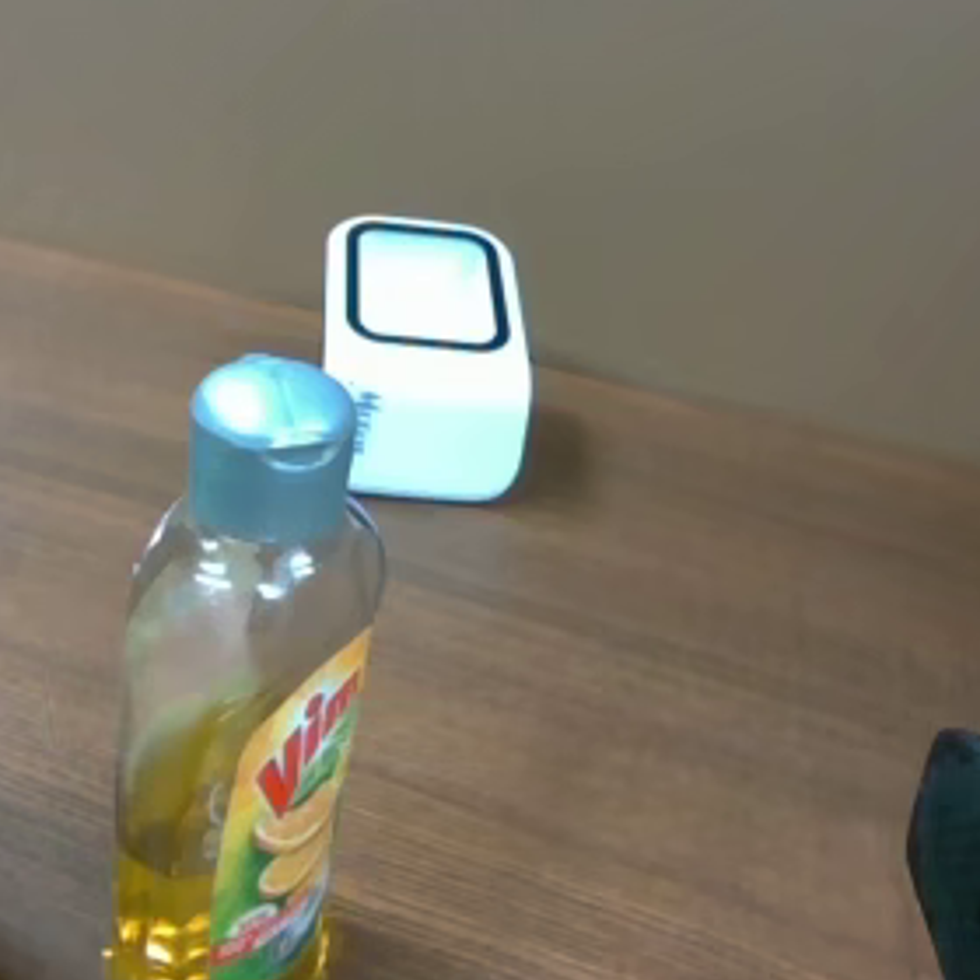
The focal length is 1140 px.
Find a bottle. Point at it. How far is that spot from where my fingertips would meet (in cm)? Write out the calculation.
Where the fingertips would meet: at (364, 785), depth ~ 9.5 cm
Bottle: at (257, 579), depth ~ 21.0 cm
Ahead = object depth - fingertip depth = 21.0 - 9.5 = 11.5 cm
Right of the fingertips ~ -2.0 cm
Down from the fingertips ~ 0.4 cm
Distance = sqrt(ahead**2 + right**2 + down**2) = sqrt(11.5**2 + (-2.0)**2 + 0.4**2) = 11.7 cm
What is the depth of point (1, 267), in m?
0.67
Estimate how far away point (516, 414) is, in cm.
48.2
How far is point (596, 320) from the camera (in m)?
0.62
